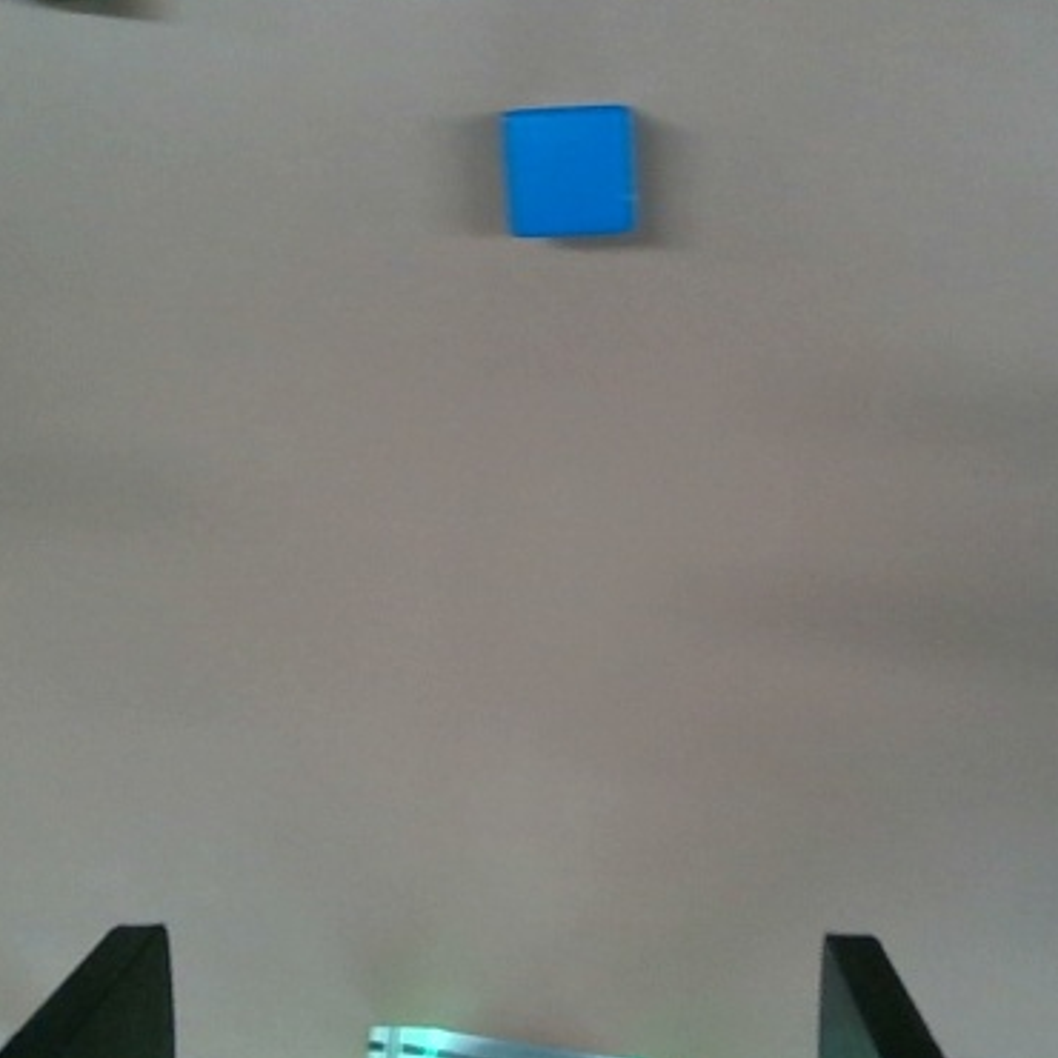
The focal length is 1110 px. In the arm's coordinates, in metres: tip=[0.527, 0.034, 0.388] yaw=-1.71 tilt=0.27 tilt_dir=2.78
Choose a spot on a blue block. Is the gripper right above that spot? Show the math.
Blue block: pixel (570, 172)
Spot straight below the gripper: (599, 378)
Offset right in the picture: about -0.009 m
Offset up in the picture: about 0.096 m
Picture right, in the arm's axes = (cos(yaw), sin(yaw)) = (cos(-1.71), sin(-1.71)) = (-0.139, -0.990)
Picture up, in the arm's axes = (-sin(yaw), cos(yaw)) = (0.990, -0.139)
Move = offset right * picture right + offset up * picture up = -0.009 * (-0.139, -0.990) + 0.096 * (0.990, -0.139) = (0.096, -0.004) m
Target = tip + move = (0.527, 0.034) + (0.096, -0.004) = (0.623, 0.030) m
Distance to move = sqrt(0.096^2 + (-0.004)^2) = 0.096 m
Lined up (within 0.02 m)? 0.096 >= 0.02, so no
